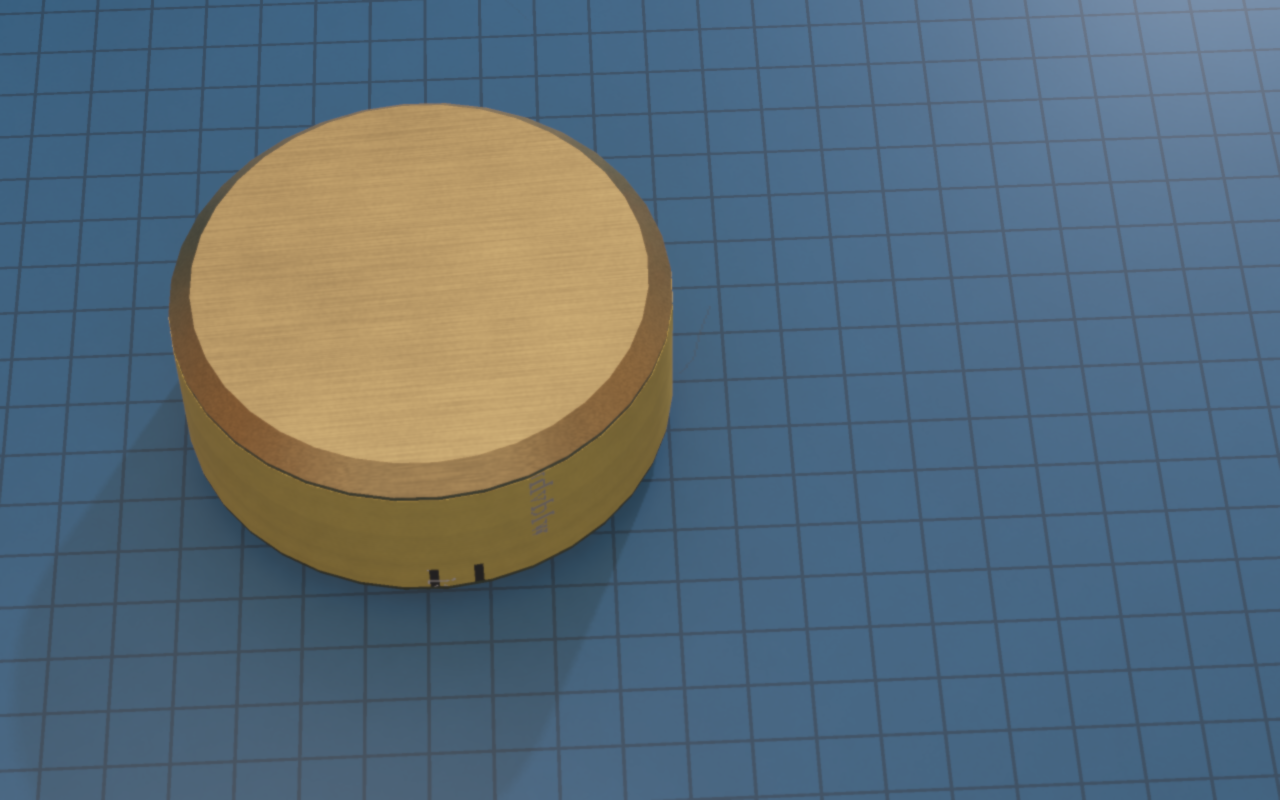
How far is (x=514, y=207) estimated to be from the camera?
21.95 inches

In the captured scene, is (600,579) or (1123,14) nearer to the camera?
(600,579)

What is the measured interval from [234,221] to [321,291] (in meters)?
0.02

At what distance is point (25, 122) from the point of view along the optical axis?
0.62 m

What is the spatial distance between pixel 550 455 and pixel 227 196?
0.08 meters

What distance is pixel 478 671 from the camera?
1.783 feet

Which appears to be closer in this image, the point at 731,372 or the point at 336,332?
the point at 336,332

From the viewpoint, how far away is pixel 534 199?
559 millimetres

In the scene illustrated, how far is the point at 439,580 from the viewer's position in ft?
1.79

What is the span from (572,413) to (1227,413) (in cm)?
12.2

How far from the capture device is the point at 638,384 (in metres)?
0.54

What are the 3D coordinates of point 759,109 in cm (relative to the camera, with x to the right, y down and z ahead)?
(2.3, -5.5, 61.7)

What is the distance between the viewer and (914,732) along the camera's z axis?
536 mm

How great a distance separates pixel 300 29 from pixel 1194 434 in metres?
0.19

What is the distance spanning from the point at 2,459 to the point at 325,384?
0.07 meters

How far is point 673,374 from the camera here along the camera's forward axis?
0.58m

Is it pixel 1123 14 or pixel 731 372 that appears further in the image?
pixel 1123 14

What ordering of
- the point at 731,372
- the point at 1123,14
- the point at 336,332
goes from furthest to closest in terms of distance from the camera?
the point at 1123,14
the point at 731,372
the point at 336,332

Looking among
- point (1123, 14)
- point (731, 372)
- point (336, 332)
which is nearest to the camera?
point (336, 332)

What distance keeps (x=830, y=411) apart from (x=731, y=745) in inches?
2.77

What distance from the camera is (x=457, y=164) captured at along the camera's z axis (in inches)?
22.18

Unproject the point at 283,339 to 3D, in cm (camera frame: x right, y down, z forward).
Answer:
(-5.9, -1.0, 54.1)

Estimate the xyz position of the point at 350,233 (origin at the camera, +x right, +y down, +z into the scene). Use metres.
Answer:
(-0.049, -0.028, 0.554)
